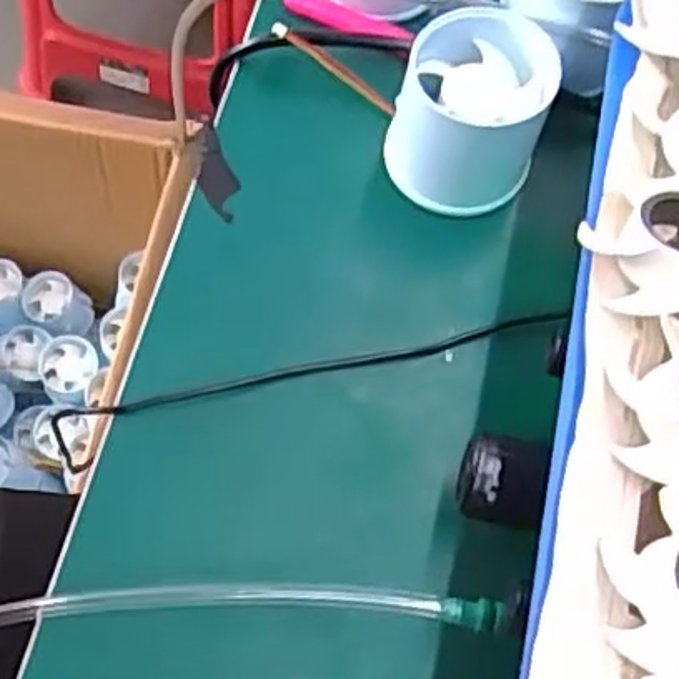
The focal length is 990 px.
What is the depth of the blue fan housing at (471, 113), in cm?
36.6
